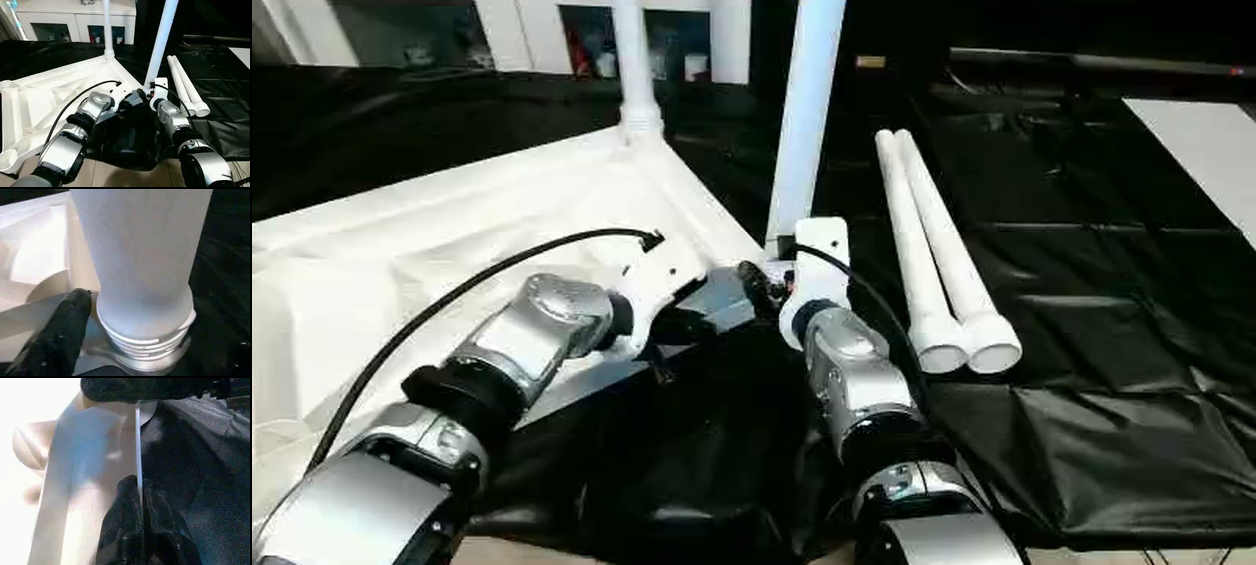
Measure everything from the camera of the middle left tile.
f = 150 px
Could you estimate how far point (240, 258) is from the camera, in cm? 15.3 cm.
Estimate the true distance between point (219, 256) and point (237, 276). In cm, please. 3.1 cm or so.
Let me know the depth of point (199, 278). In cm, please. Estimated at 14.3 cm.
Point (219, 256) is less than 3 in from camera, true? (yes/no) No
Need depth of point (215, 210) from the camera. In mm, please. Point (215, 210) sits about 225 mm away.
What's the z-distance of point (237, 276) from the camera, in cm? About 13.8 cm from the camera.
